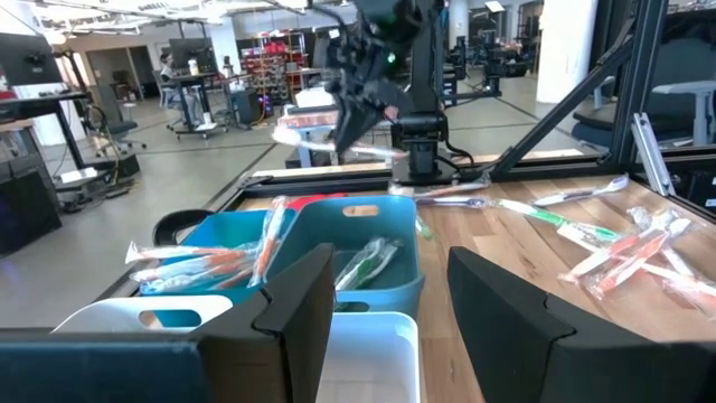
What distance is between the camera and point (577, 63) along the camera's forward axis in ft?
15.63

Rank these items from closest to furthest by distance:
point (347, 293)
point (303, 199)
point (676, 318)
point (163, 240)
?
point (347, 293)
point (676, 318)
point (163, 240)
point (303, 199)

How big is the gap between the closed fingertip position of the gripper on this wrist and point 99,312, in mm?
310

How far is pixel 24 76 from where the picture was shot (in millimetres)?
3137

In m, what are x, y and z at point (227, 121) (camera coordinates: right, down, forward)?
(-1.991, -1.244, 5.424)

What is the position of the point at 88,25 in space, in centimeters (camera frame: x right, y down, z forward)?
(-331.8, -219.0, 438.0)

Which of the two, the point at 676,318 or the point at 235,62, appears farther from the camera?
the point at 235,62

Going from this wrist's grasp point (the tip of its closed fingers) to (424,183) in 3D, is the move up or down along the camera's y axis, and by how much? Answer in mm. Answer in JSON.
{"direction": "up", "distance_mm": 59}

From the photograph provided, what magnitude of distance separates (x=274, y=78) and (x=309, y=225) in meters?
5.03

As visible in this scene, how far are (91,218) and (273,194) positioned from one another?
3.22 metres

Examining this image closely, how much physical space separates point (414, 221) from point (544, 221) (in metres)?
0.22

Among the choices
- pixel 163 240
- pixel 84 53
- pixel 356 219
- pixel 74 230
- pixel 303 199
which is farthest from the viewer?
pixel 84 53

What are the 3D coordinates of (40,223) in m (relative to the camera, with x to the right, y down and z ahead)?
(-2.541, 0.151, 2.849)

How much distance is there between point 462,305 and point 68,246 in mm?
3366

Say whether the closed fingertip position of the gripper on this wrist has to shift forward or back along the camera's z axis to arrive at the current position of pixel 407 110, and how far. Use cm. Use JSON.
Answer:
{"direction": "forward", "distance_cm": 31.0}

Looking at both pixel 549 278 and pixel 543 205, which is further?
pixel 543 205

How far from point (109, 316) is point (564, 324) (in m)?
0.36

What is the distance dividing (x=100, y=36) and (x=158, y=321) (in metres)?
5.67

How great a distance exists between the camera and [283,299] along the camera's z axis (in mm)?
71

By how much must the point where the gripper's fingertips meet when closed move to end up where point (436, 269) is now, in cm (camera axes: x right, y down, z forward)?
(8.4, 6.1, 33.8)

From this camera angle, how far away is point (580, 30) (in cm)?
461.0

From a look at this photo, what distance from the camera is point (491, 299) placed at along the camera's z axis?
7.8 cm

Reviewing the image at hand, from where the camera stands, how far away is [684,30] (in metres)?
2.05

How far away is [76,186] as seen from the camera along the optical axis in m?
3.42

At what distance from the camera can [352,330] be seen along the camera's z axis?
292mm

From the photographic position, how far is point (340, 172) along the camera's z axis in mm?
790
